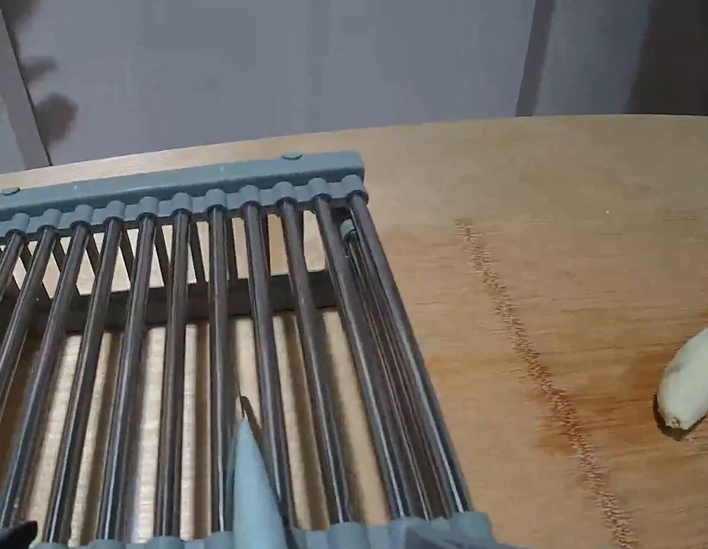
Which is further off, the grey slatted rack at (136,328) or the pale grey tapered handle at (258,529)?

The grey slatted rack.

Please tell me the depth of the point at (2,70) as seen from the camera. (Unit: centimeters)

127.4 centimeters.

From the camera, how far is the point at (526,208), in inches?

17.1 inches.

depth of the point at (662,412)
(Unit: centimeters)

25.7 centimeters.

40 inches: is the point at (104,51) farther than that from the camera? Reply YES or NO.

YES.

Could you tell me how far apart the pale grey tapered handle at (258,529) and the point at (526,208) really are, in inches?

14.4 inches.

